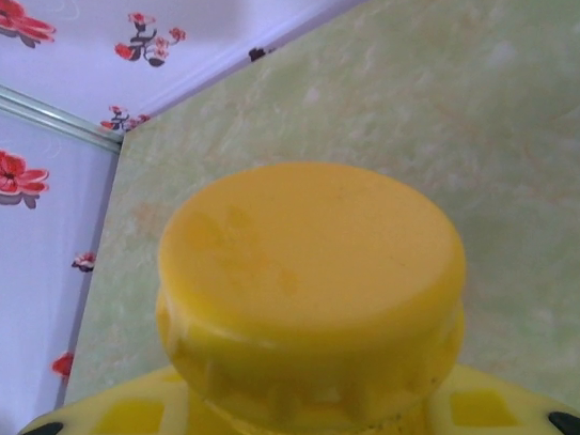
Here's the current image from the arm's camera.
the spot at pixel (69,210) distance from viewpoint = 743 mm
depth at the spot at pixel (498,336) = 248 mm
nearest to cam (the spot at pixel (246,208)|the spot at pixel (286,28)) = The spot at pixel (246,208)
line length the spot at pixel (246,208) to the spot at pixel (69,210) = 776 mm
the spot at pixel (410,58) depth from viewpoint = 348 mm
